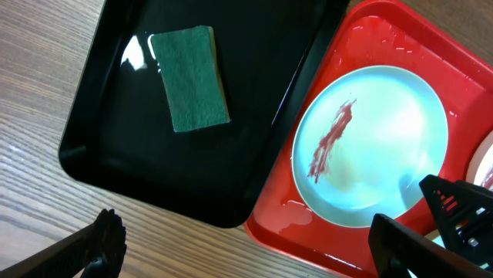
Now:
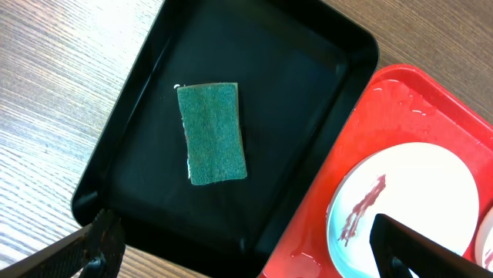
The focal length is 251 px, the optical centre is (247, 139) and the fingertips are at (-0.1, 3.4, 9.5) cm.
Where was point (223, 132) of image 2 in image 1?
[201, 77]
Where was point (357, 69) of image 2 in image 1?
[332, 5]
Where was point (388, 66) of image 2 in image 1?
[365, 1]
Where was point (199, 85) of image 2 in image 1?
[172, 31]
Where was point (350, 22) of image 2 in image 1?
out of view
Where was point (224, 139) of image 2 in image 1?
[202, 84]
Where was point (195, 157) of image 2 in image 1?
[175, 104]
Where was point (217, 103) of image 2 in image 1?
[192, 47]
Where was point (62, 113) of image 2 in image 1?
[42, 72]
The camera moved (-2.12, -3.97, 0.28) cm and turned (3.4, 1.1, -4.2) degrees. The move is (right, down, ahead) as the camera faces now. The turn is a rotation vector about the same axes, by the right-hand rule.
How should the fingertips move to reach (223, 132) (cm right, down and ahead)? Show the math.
Match in image 1: (201, 77)
Lens distortion: small
Without the rotation = (201, 77) rotated by (-3.4, -1.1, 4.2) degrees = (201, 89)
Shift in y = 89 - 132 = -43 px
Pixels from centre = 89 - 139 = -50 px
Depth = (focal length × move down - pixels from centre × move ahead) / shift = (251 × (-3.97) - (-50) × 0.28) / (-43) = (-996.47 - (-14)) / (-43) = -982.47 / (-43) = 22.8 cm
Right of the camera = (x - centre x) × depth / focal length = (223 - 247) × 22.8 / 251 = -2.2 cm
Down from the camera = (y - centre y) × depth / focal length = (132 - 139) × 22.8 / 251 = -0.6 cm
From the fingertips = (right, down, depth) - fingertips = (-2.2, -0.6, 22.8) - (-0.1, 3.4, 9.5) = (-2.1, -4.0, 13.3) cm
Is that point where the fingertips would close? no
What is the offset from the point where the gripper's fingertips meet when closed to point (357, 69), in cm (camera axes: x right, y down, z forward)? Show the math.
Match in image 1: (332, 5)
Lens distortion: small
Without the rotation = (332, 5) rotated by (-3.4, -1.1, 4.2) degrees = (333, 30)
Shift in y = 30 - 69 = -39 px
Pixels from centre = 30 - 139 = -109 px
Depth = (focal length × move down - pixels from centre × move ahead) / shift = (251 × (-3.97) - (-109) × 0.28) / (-39) = (-996.47 - (-30.52)) / (-39) = -965.95 / (-39) = 24.8 cm
Right of the camera ≈ 11.0 cm
Down from the camera ≈ -7.0 cm
From the fingertips = (right, down, depth) - fingertips = (11.0, -7.0, 24.8) - (-0.1, 3.4, 9.5) = (11.1, -10.4, 15.3) cm
Is that point where the fingertips would close? no
